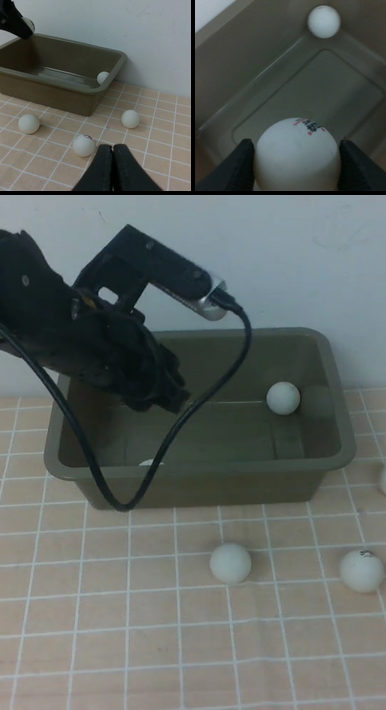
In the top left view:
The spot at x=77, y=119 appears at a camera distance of 0.538 m.
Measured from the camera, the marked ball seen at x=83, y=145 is 0.425 m away.
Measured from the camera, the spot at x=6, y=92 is 0.590 m away.
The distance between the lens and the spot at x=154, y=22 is 0.575 m.
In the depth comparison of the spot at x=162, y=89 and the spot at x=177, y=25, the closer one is the spot at x=177, y=25.
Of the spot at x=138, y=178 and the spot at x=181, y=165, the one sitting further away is the spot at x=181, y=165.
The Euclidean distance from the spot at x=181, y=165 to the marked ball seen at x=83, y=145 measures 0.185 m.
